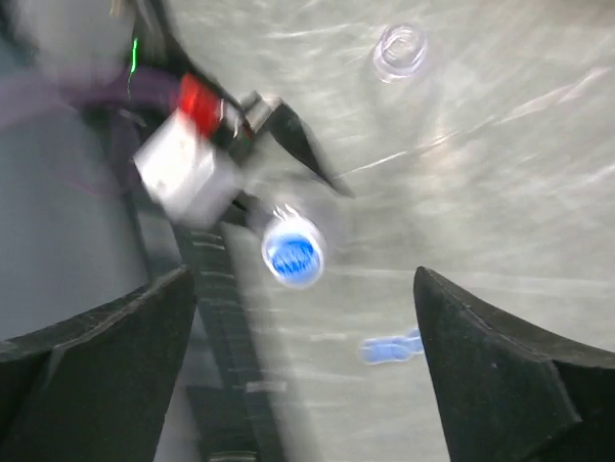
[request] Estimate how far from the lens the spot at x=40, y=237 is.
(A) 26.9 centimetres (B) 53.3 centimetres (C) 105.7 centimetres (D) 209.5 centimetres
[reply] B
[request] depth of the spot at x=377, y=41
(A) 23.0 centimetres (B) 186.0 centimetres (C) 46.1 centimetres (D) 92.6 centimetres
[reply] C
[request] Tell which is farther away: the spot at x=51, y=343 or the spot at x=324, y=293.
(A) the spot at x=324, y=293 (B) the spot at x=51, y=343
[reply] A
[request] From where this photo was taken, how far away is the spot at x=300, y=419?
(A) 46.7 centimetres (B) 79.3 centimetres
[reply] A
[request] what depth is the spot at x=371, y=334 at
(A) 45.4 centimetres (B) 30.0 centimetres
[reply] A
